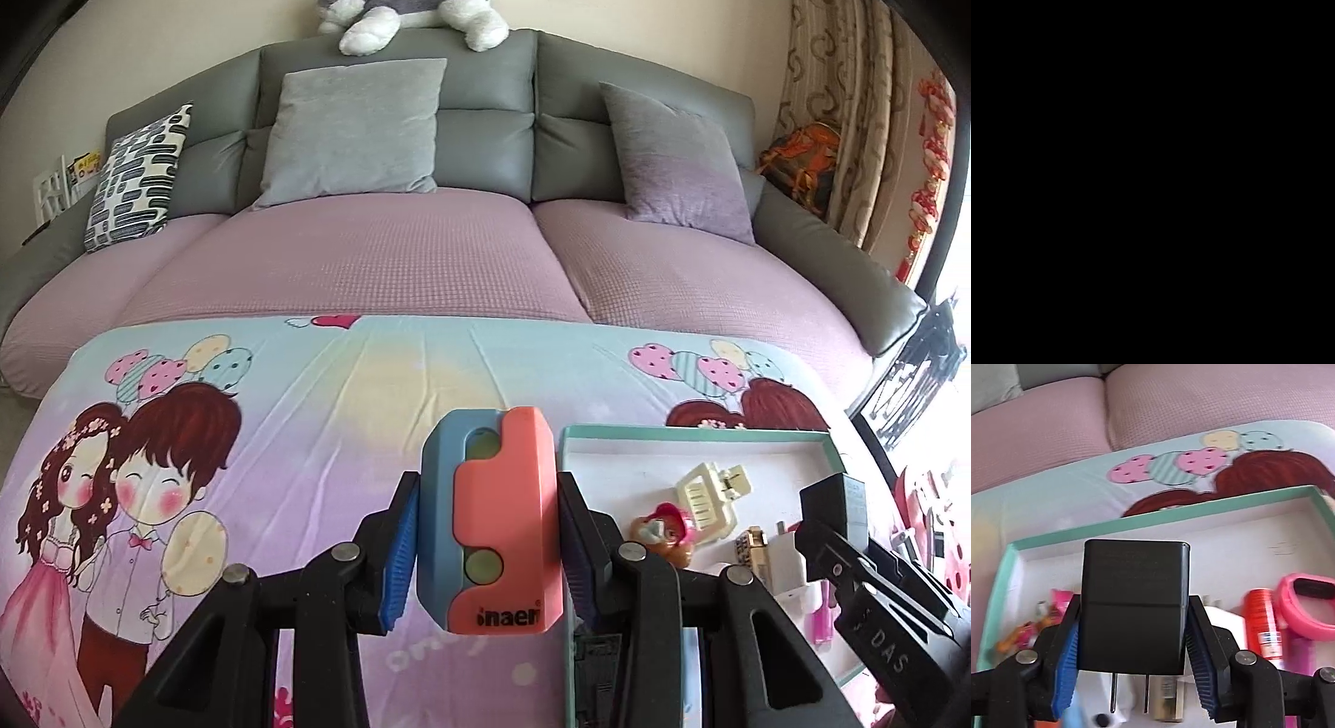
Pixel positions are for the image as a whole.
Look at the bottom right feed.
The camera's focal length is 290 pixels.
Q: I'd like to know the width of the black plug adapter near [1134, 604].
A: I'd put it at 38 millimetres.
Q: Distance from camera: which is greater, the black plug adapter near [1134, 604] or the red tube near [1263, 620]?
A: It would be the red tube.
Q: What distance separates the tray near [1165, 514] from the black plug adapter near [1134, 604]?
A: Looks like 150 millimetres.
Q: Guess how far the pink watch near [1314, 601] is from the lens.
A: Somewhere near 182 millimetres.
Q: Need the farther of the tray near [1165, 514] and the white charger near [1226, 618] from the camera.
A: The tray is the more distant one.
